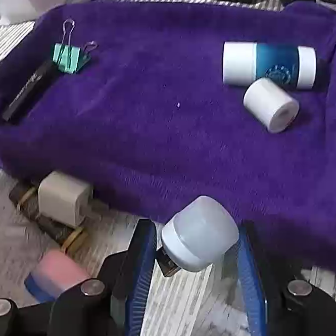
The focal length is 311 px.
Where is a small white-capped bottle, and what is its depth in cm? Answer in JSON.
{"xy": [200, 236], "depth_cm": 10.5}
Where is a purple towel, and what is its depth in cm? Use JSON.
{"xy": [170, 130], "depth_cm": 23.8}
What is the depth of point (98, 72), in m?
0.291
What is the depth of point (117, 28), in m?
0.325
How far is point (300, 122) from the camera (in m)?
0.231
